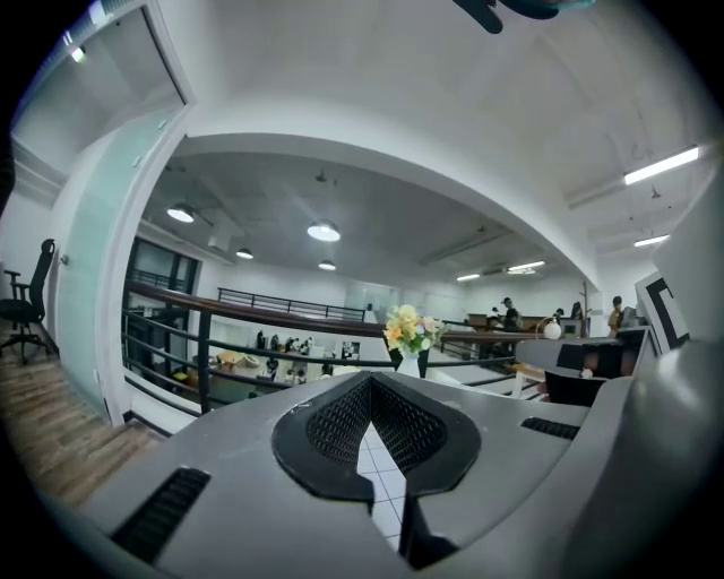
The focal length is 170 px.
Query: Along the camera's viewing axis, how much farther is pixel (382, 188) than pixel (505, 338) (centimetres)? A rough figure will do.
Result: 169 cm
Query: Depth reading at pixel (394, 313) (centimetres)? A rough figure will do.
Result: 61 cm
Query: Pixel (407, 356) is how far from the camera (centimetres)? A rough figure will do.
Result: 62 cm
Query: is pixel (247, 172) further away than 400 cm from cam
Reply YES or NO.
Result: NO
